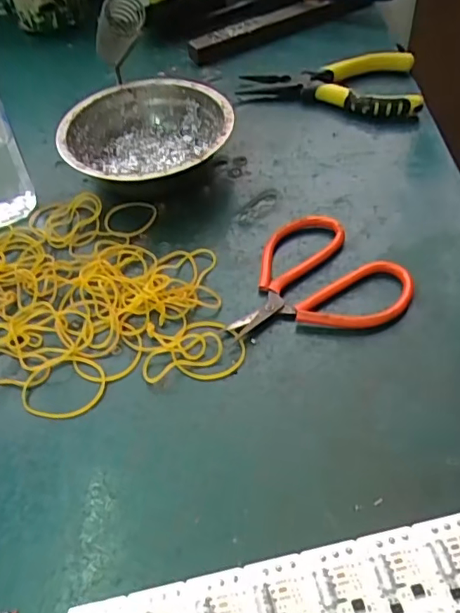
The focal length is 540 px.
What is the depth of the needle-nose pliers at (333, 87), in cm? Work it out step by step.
Edges: (236, 94), (420, 94)
Real size across the line of sight ≈ 15.1 cm
Size in the image = 420 − 236 = 184 px
Distance = focal length × real size ÷ size in the image = 540 × 15.1 ÷ 184 = 44.3 cm
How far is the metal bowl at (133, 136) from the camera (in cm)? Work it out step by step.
Edges: (56, 147), (233, 112)
Real size across the line of sight ≈ 13.7 cm
Size in the image = √((233 − 56)² + (147 − 112)²) = 180 px
Distance = focal length × real size ÷ size in the image = 540 × 13.7 ÷ 180 = 41.1 cm
